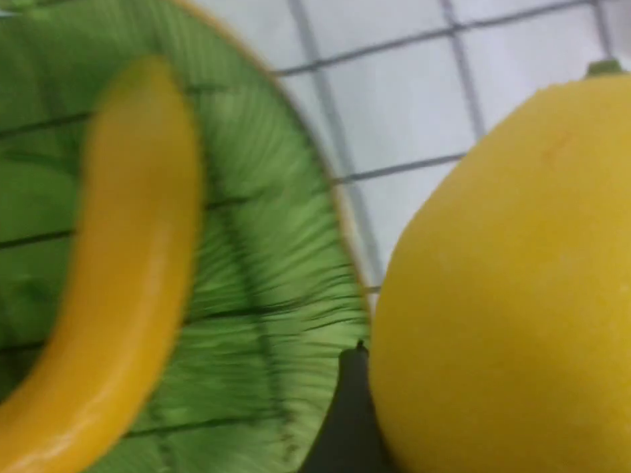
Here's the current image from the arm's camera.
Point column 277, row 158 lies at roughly 20 centimeters from the camera.
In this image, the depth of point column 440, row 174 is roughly 21 centimeters.
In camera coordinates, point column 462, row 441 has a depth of 8 centimeters.
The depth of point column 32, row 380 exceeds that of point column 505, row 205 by 12 centimeters.
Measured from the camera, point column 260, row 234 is 21 centimeters away.
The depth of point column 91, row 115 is 21 centimeters.
